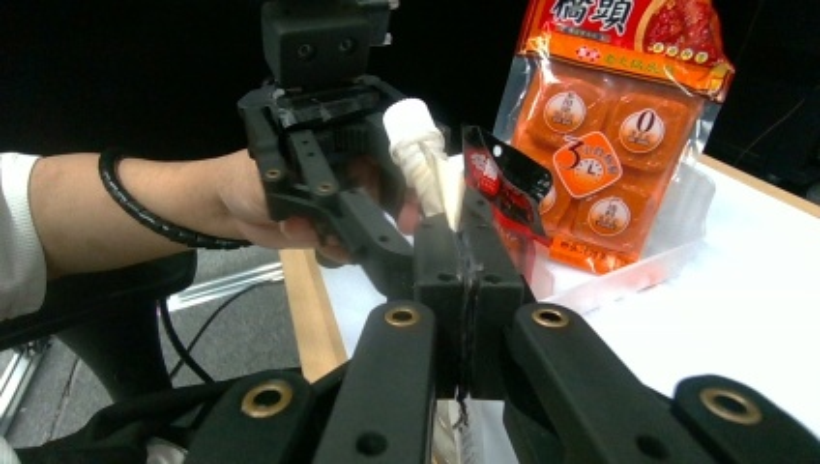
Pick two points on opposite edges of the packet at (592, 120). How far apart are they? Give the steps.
Actual size ~ 17.8 cm
Edge pixels: (505, 96), (700, 150)
Size in pixels = sqrt((700 - 505)**2 + (150 - 96)**2) = 202 px
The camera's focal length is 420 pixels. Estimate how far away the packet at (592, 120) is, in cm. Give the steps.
Depth = focal length * actual size / size in pixels = 420 * 17.8 / 202 = 37.0 cm
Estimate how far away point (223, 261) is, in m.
1.534
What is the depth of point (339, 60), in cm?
20.0
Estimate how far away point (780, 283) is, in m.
0.374
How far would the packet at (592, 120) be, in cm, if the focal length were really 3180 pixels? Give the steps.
Depth = focal length * actual size / size in pixels = 3180 * 17.8 / 202 = 280.2 cm
